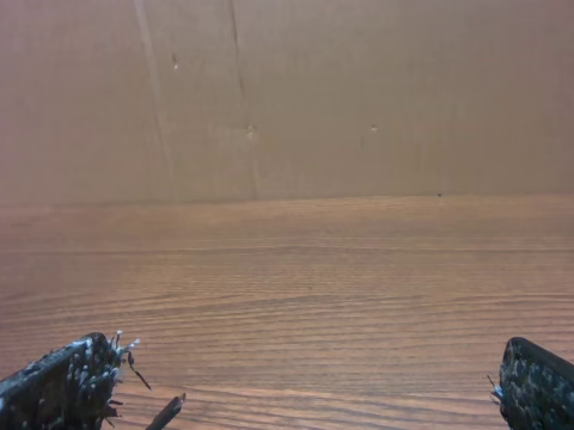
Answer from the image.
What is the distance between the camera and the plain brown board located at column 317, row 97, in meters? 0.574 meters
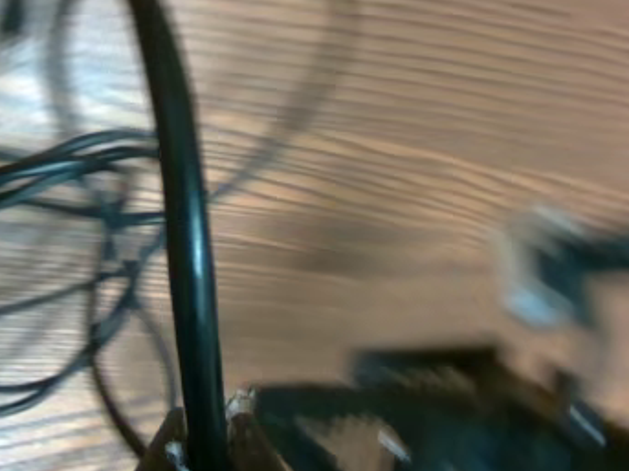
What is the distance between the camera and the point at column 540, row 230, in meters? 0.226 meters
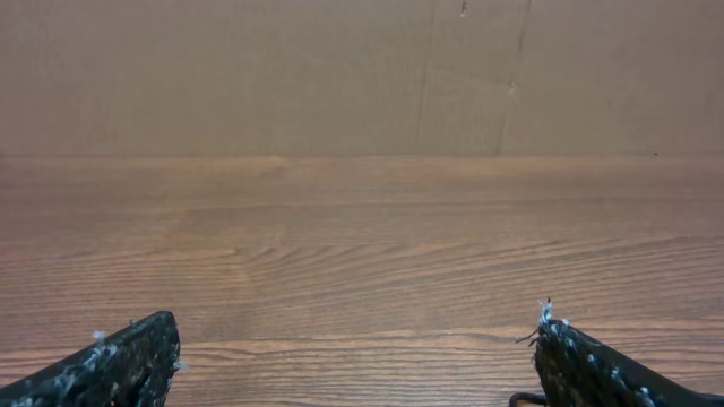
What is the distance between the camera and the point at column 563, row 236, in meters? 0.432 meters
